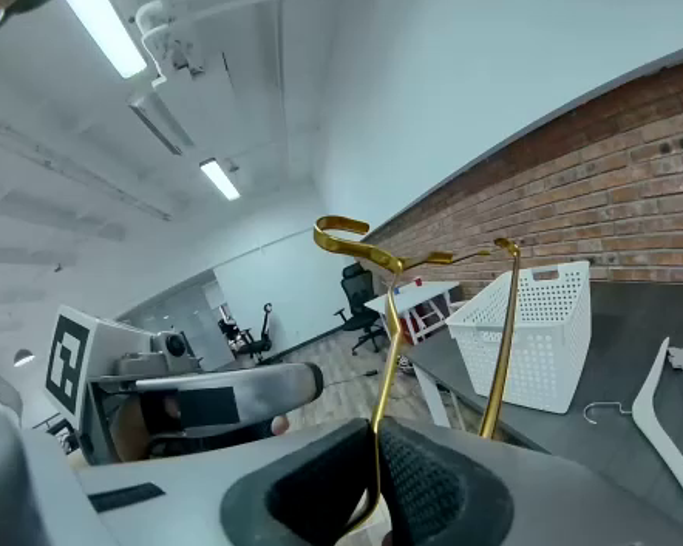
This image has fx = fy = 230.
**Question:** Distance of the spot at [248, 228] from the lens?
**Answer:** 4.42 m

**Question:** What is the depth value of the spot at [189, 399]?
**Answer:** 0.10 m

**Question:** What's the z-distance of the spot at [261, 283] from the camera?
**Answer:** 4.43 m

